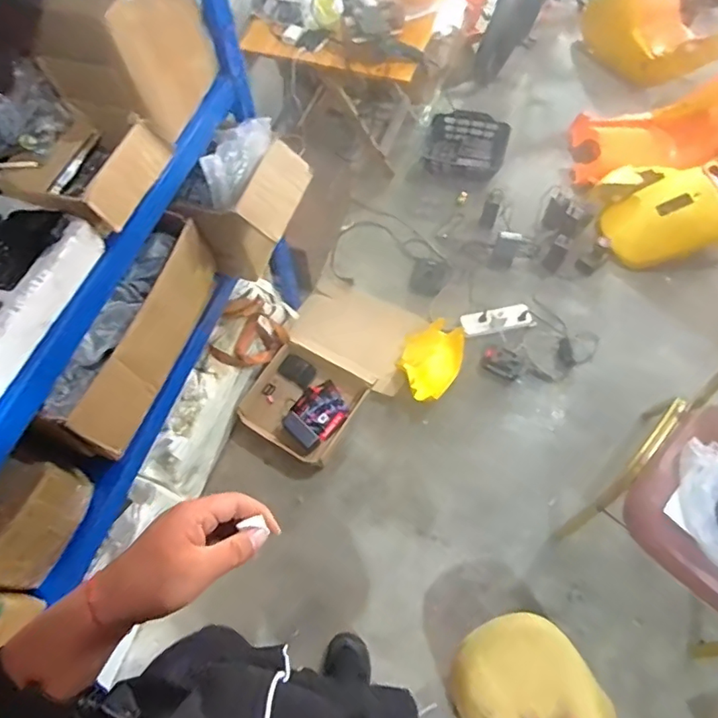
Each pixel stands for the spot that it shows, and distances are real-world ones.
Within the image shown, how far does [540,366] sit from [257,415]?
87.2 centimetres

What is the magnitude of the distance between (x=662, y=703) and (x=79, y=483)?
1.407 metres

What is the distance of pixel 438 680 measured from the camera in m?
1.297

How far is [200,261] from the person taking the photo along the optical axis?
1.009 metres

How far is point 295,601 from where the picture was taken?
138.1 centimetres

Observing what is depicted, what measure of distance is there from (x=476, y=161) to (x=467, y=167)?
1.69 inches

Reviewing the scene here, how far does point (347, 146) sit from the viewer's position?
1.830 metres

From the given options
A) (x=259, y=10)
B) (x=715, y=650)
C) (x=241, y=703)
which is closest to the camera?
(x=241, y=703)

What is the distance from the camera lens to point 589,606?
1.394 m

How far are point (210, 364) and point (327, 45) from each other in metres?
1.015

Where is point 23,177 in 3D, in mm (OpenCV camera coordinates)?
(-483, -262, 739)

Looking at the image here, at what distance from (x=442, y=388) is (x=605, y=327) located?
56.0cm

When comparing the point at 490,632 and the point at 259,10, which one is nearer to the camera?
the point at 490,632

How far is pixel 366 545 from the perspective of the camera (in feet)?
4.697

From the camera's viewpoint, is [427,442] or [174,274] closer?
[174,274]

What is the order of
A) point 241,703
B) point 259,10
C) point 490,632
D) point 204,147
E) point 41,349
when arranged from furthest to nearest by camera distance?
point 259,10 → point 490,632 → point 204,147 → point 41,349 → point 241,703

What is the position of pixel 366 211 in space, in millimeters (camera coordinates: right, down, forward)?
(28, -517, 1825)

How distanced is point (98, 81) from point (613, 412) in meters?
1.495

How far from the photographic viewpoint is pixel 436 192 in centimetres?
190.2

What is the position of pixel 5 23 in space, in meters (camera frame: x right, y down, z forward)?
(-0.515, -0.488, 0.746)

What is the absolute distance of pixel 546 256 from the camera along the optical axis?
171.3cm

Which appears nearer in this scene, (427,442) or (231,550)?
(231,550)

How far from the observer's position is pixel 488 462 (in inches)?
58.92
